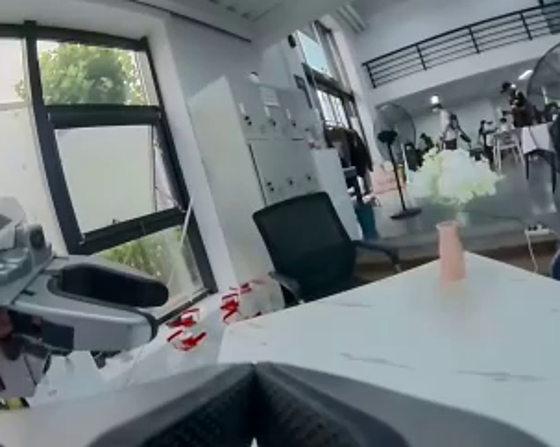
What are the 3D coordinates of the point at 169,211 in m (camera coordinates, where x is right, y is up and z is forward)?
(-0.835, 0.092, 1.996)

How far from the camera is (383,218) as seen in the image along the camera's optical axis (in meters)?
3.807

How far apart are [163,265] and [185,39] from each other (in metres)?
1.854

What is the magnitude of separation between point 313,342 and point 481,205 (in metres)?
3.461

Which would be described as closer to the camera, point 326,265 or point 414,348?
point 414,348

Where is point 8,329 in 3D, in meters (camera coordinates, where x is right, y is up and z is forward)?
(-0.185, -0.074, 0.134)

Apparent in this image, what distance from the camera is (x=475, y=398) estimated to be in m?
0.286

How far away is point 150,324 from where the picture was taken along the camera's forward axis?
174mm

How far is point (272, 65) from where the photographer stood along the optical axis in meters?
3.034

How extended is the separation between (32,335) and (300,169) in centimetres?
210.5

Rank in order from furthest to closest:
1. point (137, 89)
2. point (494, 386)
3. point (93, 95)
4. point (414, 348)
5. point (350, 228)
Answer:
1. point (350, 228)
2. point (137, 89)
3. point (93, 95)
4. point (414, 348)
5. point (494, 386)

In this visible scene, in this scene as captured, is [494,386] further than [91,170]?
No

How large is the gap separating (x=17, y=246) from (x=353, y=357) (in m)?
0.493

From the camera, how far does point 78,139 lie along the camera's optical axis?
1513 mm

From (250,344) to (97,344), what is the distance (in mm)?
470

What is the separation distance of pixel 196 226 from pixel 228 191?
1.530ft

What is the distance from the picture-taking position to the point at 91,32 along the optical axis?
1.552 m

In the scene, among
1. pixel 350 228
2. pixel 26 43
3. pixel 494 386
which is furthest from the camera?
pixel 350 228

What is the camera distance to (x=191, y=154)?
196.0cm

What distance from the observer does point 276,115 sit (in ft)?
6.647

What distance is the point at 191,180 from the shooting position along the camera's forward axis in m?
2.033

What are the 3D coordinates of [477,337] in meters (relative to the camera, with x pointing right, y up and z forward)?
(0.329, -0.186, 0.395)
